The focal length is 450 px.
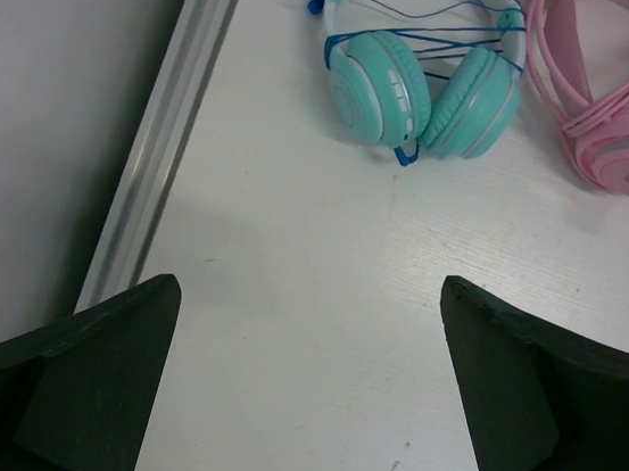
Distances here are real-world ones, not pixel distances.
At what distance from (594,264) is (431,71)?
225 millimetres

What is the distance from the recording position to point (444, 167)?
0.386m

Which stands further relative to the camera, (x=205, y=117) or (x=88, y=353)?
(x=205, y=117)

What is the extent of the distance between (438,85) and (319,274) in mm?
191

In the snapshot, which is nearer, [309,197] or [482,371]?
[482,371]

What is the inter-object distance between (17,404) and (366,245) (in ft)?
1.066

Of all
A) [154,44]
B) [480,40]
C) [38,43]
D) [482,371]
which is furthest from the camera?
[154,44]

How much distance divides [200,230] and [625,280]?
37.9 centimetres

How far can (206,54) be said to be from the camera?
0.388m

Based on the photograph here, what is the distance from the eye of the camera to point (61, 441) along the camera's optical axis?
86mm

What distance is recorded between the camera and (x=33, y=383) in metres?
0.078

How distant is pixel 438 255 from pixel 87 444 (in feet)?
1.087

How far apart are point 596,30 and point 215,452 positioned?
503 millimetres

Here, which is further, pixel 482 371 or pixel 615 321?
pixel 615 321

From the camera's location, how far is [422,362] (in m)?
0.384

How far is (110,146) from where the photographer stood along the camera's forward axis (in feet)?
1.475

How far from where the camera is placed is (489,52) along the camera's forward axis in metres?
0.321

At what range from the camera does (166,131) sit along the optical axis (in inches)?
15.32

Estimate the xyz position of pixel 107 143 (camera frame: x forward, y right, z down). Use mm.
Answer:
(443, -205, -91)

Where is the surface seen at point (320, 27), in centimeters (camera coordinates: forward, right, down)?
(38.5, 0.5, -18.1)

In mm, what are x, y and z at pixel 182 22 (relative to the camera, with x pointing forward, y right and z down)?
(401, -119, -193)

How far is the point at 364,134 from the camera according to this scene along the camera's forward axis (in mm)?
335

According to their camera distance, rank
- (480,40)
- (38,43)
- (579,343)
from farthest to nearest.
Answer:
(480,40) → (38,43) → (579,343)
